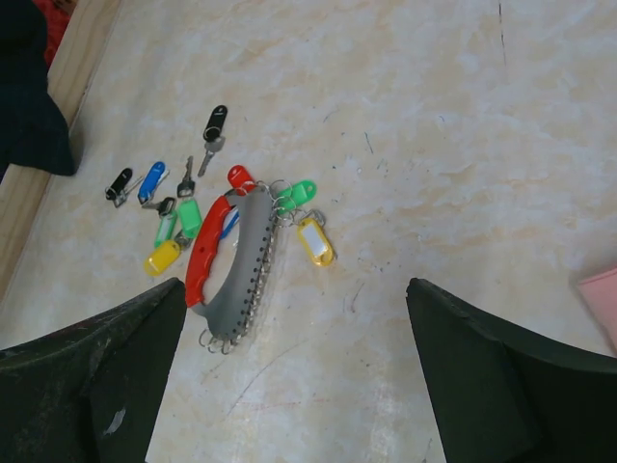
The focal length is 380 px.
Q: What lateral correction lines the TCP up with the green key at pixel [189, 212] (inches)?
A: 5.0 in left.
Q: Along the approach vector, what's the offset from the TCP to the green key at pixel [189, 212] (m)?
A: 0.204 m.
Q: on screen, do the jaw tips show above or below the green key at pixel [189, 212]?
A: Below.
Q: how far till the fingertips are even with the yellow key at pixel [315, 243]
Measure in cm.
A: 13.2 cm.
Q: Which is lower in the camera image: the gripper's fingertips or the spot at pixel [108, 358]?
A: The spot at pixel [108, 358].
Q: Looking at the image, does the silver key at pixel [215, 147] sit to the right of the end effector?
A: No.
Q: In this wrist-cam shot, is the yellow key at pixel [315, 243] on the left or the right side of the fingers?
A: Right.
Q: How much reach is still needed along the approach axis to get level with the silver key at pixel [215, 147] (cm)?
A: 27.2 cm.
